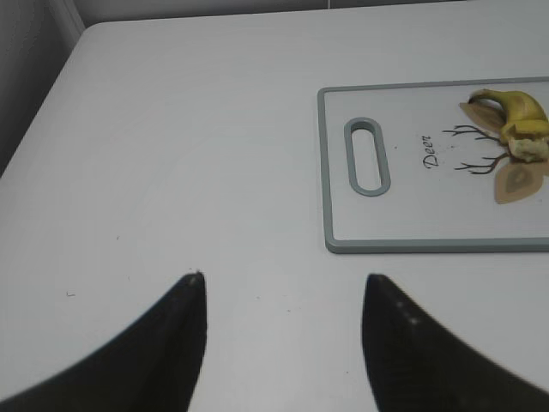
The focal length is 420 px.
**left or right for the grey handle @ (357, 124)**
Hmm, right.

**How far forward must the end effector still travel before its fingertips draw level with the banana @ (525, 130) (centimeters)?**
31.1 cm from the fingertips.

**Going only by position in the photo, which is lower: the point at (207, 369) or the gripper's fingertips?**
In the photo, the point at (207, 369) appears lower than the gripper's fingertips.

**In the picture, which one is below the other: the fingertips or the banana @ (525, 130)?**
The fingertips appear below the banana @ (525, 130) in the picture.

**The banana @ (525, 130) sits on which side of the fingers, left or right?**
I'm going with right.

